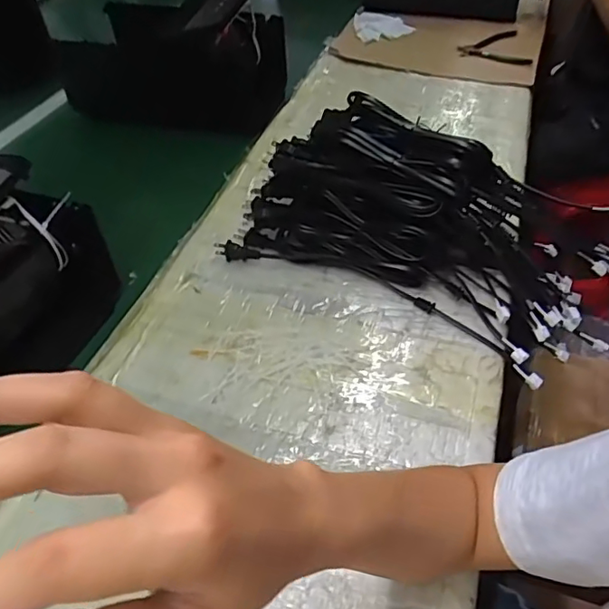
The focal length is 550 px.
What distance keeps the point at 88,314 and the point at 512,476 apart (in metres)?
0.506

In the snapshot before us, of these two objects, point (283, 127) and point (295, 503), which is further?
point (283, 127)

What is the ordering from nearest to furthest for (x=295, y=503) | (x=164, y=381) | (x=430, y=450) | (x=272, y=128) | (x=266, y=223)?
(x=295, y=503) → (x=430, y=450) → (x=164, y=381) → (x=266, y=223) → (x=272, y=128)

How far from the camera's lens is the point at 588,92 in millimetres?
1260

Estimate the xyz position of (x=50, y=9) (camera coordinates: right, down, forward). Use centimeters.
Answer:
(-77.1, -89.5, 174.5)

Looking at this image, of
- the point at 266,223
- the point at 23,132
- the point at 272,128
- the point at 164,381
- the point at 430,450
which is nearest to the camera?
the point at 430,450

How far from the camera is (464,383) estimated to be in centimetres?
55.8

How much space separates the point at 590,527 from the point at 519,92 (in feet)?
3.011

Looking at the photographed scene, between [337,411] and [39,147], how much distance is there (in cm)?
82.9

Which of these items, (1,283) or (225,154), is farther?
(225,154)

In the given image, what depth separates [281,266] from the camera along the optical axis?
69.0cm

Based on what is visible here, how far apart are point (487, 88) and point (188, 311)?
760 millimetres

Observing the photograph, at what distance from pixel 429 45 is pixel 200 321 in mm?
836

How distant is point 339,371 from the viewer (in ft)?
1.882

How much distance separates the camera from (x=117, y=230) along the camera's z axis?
3.770 ft

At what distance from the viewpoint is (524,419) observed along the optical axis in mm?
876

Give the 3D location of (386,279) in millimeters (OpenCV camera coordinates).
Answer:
(100, -30, 662)

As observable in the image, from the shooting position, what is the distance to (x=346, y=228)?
668 millimetres

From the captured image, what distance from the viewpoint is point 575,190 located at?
4.313 ft

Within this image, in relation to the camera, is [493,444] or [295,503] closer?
[295,503]

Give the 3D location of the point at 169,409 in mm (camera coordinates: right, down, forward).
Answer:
(-133, 104, 545)

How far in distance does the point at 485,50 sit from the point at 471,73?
4.21 inches

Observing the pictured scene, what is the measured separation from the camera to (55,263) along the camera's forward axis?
0.619 meters
